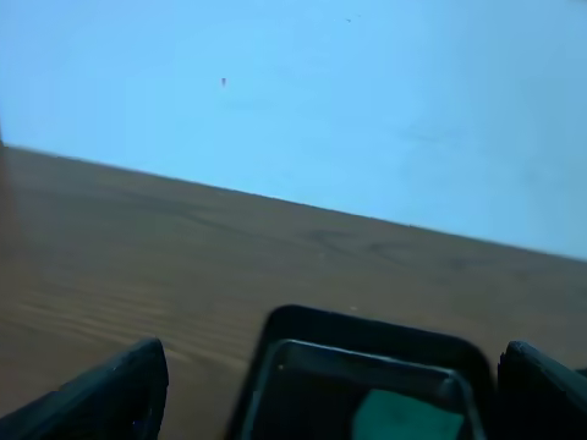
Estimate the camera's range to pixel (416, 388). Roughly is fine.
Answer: 0.32 metres from the camera.
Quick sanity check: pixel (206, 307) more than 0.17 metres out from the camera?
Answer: yes
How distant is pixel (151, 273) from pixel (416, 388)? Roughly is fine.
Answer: approx 0.28 metres
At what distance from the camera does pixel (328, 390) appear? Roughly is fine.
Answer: It's about 0.31 metres away.
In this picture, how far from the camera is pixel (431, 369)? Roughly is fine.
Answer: I'd say 0.34 metres.
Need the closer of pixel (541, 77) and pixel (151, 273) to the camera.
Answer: Pixel (151, 273) is closer.
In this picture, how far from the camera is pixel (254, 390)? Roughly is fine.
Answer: About 0.30 metres from the camera.
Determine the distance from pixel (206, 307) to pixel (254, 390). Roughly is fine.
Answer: It's about 0.11 metres.
